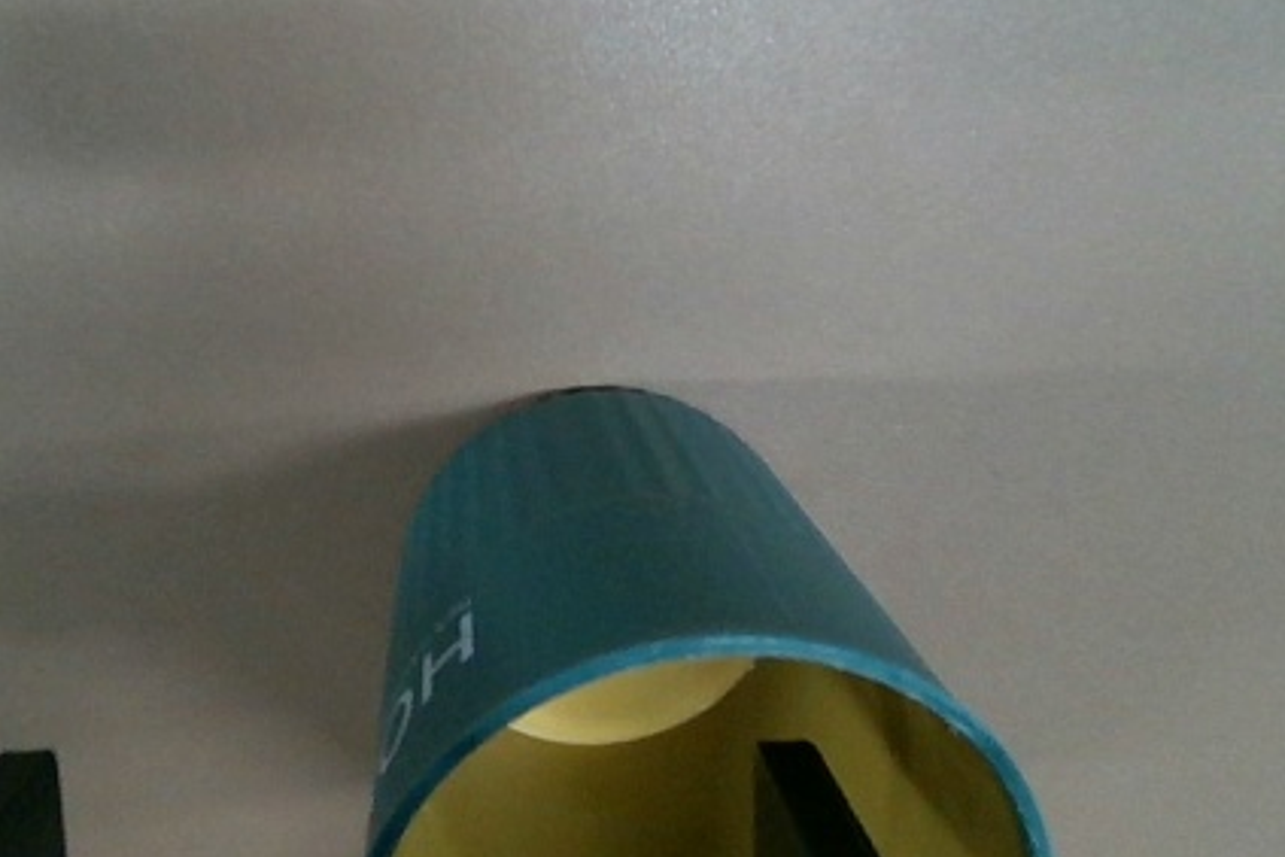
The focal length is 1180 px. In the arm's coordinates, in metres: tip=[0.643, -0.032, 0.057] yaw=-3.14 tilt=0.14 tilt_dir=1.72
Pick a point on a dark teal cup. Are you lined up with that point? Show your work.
Dark teal cup: pixel (642, 606)
Where the gripper would land: (413, 761)
Gap right in the image ≈ 0.028 m
Gap up in the image ≈ 0.033 m
Image right, in the arm's axes = (cos(yaw), sin(yaw)) = (cos(-3.14), sin(-3.14)) = (-1.000, -0.002)
Image up, in the arm's axes = (-sin(yaw), cos(yaw)) = (0.002, -1.000)
Move = gap right × image right + gap up × image up = 0.028 × (-1.000, -0.002) + 0.033 × (0.002, -1.000) = (-0.028, -0.033) m
Target = tip + move = (0.643, -0.032) + (-0.028, -0.033) = (0.615, -0.065) m
Distance to move = √((-0.028)² + (-0.033)²) = 0.043 m
Lined up (within 0.02 m)? 0.043 ≥ 0.02, so no
